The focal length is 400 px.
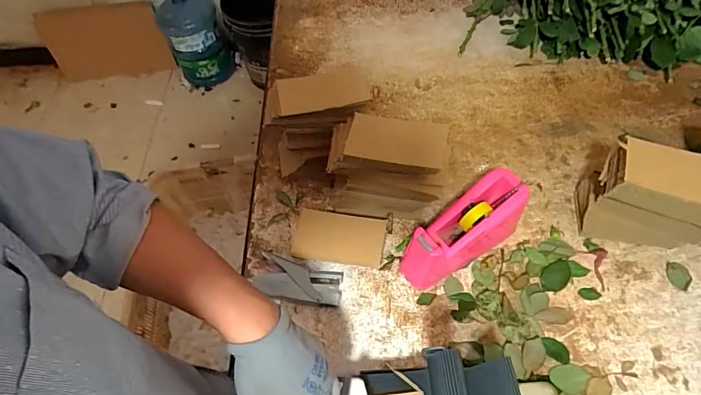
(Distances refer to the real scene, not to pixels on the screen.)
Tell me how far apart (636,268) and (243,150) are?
1521 millimetres

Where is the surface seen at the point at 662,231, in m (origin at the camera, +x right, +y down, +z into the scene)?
(0.450, 0.049, 0.577)

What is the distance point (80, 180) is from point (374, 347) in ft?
1.40

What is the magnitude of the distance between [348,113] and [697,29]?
2.334 feet

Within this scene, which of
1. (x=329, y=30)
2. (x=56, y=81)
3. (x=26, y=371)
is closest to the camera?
(x=26, y=371)

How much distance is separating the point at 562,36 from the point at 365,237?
607mm

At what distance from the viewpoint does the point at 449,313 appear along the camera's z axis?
1.958 feet

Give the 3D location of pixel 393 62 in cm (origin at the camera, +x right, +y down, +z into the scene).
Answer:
(9.4, -29.2, 86.8)

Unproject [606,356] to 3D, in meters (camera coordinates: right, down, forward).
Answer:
(0.356, 0.220, 0.555)

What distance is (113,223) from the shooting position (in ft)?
1.15

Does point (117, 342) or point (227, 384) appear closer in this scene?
point (117, 342)

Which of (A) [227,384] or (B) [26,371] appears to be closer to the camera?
(B) [26,371]

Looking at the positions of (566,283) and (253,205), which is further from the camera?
(253,205)

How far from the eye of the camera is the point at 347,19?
94.4 centimetres

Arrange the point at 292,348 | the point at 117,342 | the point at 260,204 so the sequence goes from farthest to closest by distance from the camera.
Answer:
the point at 260,204
the point at 292,348
the point at 117,342

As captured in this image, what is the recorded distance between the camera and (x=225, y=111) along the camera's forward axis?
1855 mm

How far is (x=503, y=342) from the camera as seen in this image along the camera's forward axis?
568 millimetres

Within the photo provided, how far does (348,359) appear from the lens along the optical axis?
0.57 metres

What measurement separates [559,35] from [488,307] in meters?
0.59

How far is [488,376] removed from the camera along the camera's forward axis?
0.46m

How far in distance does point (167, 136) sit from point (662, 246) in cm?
195.6

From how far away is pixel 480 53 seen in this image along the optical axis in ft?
2.86

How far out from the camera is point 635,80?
80.4 cm
